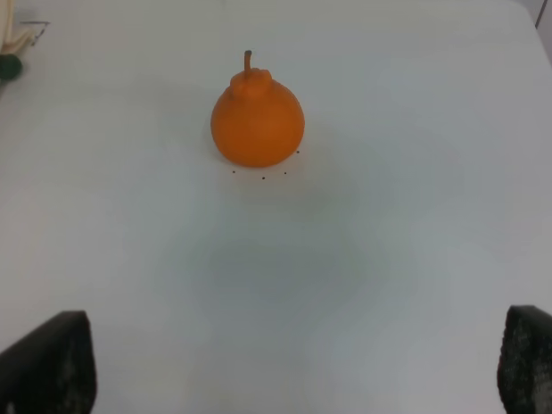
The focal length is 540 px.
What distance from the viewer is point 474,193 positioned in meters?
0.453

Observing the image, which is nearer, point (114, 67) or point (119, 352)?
point (119, 352)

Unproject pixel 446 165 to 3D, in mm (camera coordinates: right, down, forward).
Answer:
(148, -36, 473)

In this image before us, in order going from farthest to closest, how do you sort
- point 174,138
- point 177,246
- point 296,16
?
point 296,16, point 174,138, point 177,246

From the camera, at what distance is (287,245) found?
1.352 feet

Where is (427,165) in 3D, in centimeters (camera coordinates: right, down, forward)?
(13.2, -3.6, 47.2)

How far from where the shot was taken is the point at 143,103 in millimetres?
515

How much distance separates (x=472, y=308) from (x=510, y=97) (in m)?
0.254

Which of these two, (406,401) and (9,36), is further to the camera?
(9,36)

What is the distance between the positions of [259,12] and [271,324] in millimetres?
396

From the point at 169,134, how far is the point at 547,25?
0.477 metres

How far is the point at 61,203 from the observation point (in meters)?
0.432

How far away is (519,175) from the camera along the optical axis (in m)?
0.468

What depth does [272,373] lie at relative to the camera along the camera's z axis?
1.136ft

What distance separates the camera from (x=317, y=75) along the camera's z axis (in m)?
0.553

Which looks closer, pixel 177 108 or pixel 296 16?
pixel 177 108

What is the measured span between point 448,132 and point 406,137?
1.60 inches

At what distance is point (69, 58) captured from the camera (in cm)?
55.6

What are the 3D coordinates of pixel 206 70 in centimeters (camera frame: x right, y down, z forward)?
(-7.0, -13.7, 55.1)

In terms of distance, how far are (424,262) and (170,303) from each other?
18.8cm

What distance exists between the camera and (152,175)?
0.455m

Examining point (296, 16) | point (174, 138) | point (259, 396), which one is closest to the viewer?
point (259, 396)

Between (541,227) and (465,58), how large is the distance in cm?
22.7
